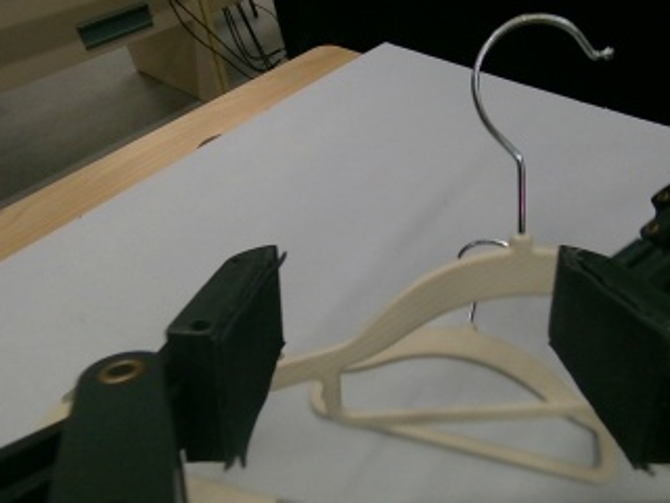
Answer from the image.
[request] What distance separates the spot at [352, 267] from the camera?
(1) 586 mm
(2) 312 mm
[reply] 2
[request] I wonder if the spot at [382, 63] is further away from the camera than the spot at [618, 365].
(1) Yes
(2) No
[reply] 1
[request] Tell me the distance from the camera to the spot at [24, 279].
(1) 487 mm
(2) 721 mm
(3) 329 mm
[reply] 3
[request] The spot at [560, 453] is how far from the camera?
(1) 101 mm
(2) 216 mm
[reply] 2
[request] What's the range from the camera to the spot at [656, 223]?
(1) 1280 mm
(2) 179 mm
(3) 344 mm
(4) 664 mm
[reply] 2
